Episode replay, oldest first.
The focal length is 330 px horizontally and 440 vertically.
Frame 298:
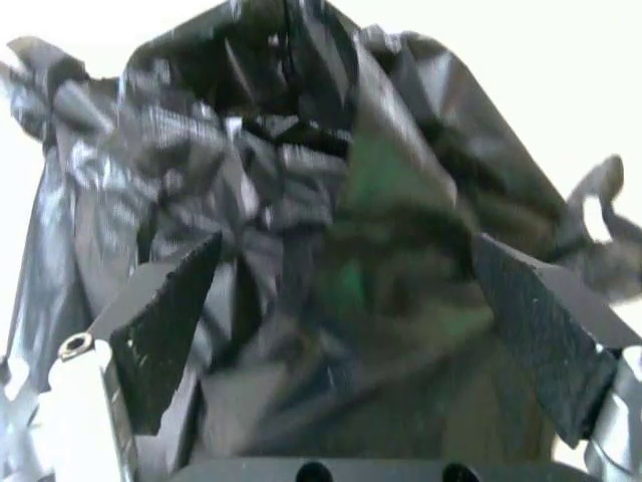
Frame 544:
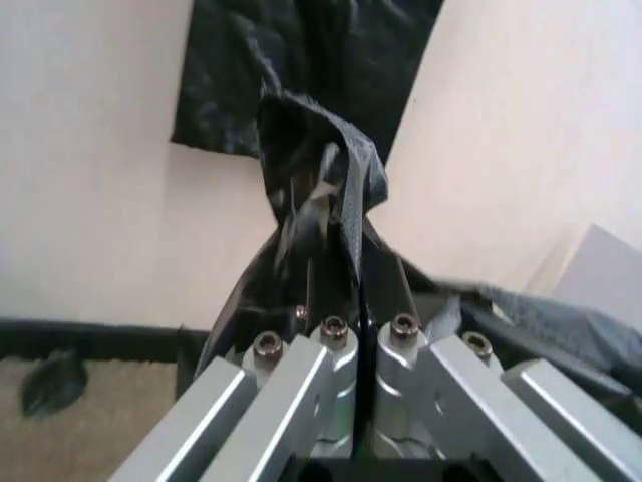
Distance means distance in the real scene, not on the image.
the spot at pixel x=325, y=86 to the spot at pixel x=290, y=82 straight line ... 5.5 centimeters
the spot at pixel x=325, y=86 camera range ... 47.8 centimeters
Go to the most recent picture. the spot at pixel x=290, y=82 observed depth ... 45.6 centimeters
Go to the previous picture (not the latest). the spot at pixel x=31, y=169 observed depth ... 29.1 centimeters
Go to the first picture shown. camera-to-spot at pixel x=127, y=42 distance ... 34.5 centimeters
